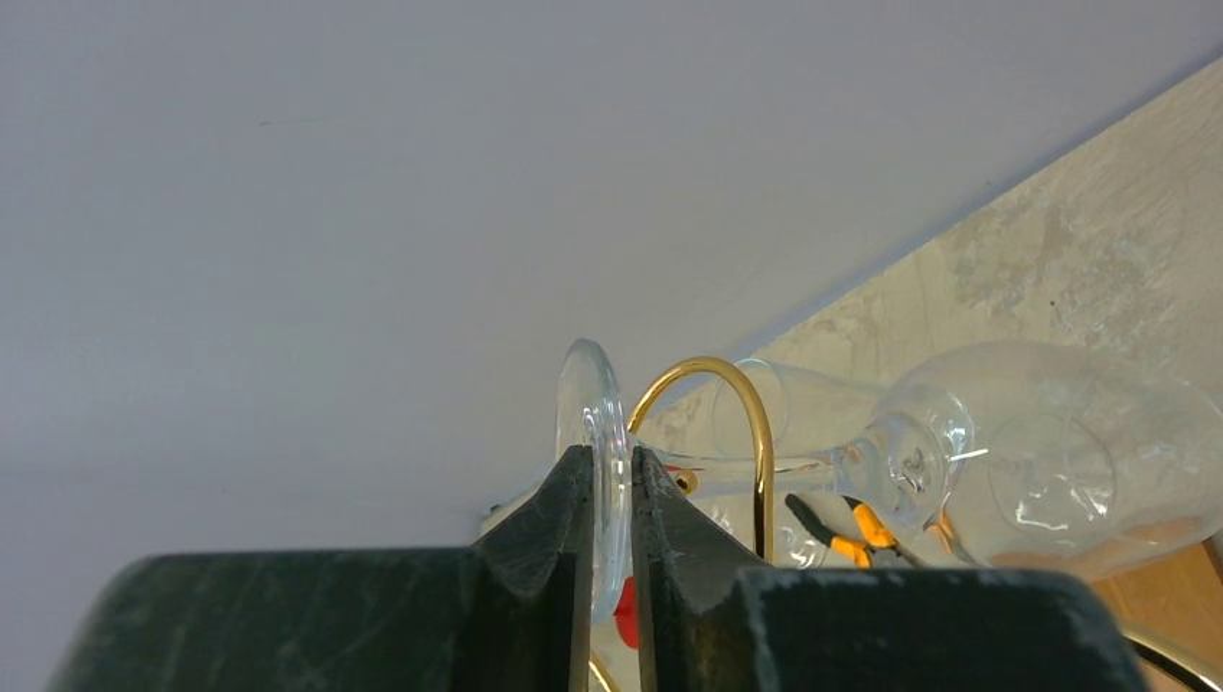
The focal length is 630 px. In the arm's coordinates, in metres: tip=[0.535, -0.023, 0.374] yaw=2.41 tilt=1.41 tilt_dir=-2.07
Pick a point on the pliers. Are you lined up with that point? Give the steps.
Pliers: at (851, 547)
Spot straight below the gripper: (1155, 572)
Error right in the picture ≈ -0.180 m
Error up in the picture ≈ 0.040 m
Picture right, in the arm's axes = (cos(yaw), sin(yaw)) = (cos(2.41), sin(2.41)) = (-0.744, 0.668)
Picture up, in the arm's axes = (-sin(yaw), cos(yaw)) = (-0.668, -0.744)
Move = error right * picture right + error up * picture up = -0.180 * (-0.744, 0.668) + 0.040 * (-0.668, -0.744) = (0.107, -0.150) m
New position = tip + move = (0.535, -0.023) + (0.107, -0.150) = (0.642, -0.173) m
Distance to move = sqrt(0.107^2 + (-0.150)^2) = 0.184 m
Lined up (within 0.02 m)? 0.184 >= 0.02, so no
